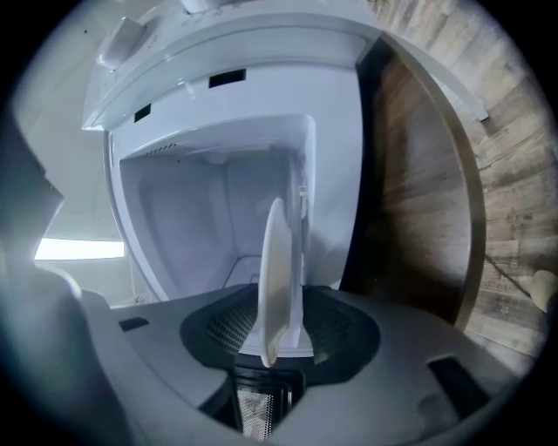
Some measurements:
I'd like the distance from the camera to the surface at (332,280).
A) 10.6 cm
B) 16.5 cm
A
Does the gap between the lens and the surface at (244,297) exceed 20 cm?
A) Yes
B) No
B
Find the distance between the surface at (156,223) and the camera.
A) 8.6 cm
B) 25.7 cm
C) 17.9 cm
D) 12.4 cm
D
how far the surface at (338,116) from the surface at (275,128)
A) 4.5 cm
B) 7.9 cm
A
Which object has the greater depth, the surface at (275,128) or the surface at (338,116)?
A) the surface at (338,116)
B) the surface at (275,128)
B
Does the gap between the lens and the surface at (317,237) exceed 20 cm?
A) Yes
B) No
B
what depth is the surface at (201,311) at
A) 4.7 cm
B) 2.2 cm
A
